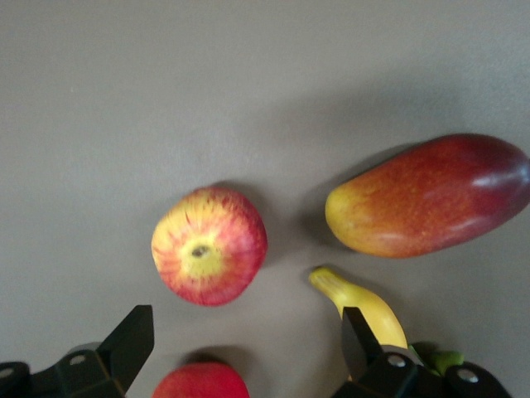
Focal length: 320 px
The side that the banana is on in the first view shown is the right.
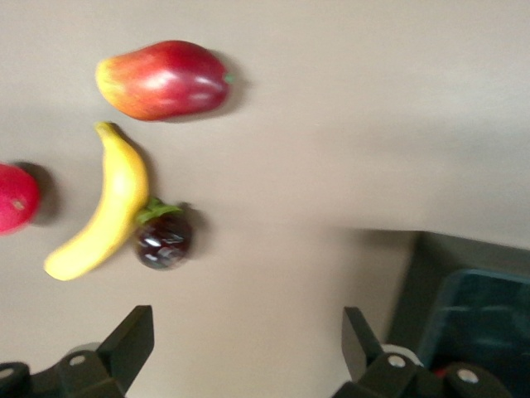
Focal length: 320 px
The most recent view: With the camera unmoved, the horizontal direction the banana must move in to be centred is right.
